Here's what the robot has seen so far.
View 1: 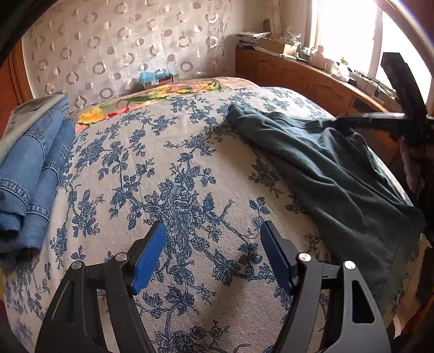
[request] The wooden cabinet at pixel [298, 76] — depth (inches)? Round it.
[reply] Roughly 42 inches.
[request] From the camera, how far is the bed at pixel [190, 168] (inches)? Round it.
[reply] Roughly 7 inches.
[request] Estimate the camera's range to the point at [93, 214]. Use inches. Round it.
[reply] Roughly 5 inches.
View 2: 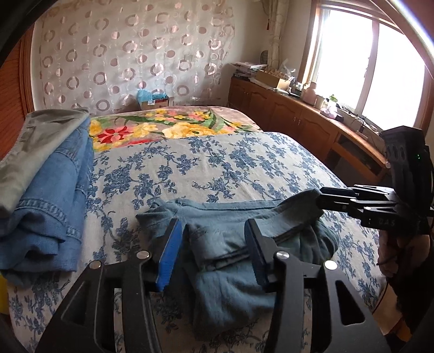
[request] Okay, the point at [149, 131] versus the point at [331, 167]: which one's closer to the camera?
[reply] The point at [149, 131].
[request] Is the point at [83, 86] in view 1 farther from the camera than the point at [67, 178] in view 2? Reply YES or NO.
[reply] YES.
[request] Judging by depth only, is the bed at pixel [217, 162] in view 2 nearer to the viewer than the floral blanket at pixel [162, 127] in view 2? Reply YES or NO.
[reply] YES.
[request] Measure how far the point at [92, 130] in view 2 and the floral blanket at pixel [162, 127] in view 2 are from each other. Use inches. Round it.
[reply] Roughly 17 inches.
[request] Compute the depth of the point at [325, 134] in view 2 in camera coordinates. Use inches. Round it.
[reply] Roughly 42 inches.
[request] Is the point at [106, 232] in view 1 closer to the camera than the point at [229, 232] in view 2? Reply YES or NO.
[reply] YES.
